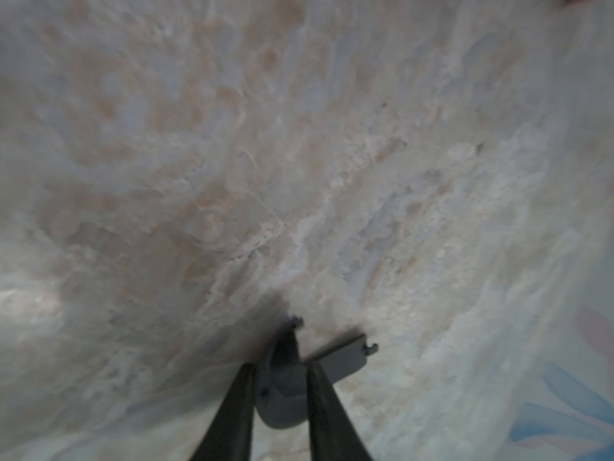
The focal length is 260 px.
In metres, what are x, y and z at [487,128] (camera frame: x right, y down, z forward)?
(0.084, -0.045, 0.130)

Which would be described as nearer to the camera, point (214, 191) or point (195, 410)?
point (214, 191)

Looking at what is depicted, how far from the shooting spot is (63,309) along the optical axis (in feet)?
0.204

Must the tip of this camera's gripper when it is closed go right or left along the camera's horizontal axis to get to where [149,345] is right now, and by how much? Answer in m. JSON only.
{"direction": "left", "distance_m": 0.042}

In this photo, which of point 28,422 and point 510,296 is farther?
point 510,296

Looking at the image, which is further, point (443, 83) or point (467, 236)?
point (467, 236)

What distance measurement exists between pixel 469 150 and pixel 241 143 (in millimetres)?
110

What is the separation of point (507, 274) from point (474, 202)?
0.089 m

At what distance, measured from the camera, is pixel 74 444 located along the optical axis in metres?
0.075

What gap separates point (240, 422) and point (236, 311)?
3.2cm

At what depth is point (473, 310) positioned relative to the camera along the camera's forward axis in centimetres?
19.1

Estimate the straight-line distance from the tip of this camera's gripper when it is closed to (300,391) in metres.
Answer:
0.022

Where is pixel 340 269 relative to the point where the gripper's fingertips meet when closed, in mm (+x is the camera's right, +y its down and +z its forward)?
(22, -35, 15)

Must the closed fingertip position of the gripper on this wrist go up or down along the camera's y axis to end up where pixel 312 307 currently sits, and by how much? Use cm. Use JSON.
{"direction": "up", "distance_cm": 2.1}

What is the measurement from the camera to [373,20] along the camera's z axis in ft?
0.272

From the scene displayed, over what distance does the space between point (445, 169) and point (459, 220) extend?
33mm

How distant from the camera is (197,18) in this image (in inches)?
2.32

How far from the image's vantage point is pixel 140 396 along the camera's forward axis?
8.2cm

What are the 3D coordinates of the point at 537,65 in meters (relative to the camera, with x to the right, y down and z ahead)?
(0.109, -0.073, 0.134)

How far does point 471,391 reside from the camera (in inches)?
9.65

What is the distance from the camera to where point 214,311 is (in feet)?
0.281

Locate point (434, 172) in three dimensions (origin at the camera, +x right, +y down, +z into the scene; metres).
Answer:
(0.055, -0.024, 0.120)

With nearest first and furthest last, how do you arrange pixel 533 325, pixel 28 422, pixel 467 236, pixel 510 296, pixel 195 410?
pixel 28 422
pixel 195 410
pixel 467 236
pixel 510 296
pixel 533 325

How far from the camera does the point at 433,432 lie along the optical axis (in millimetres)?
231

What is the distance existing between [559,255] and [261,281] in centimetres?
27.0

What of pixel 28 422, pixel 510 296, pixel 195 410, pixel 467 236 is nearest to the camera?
pixel 28 422

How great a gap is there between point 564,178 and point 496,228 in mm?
73
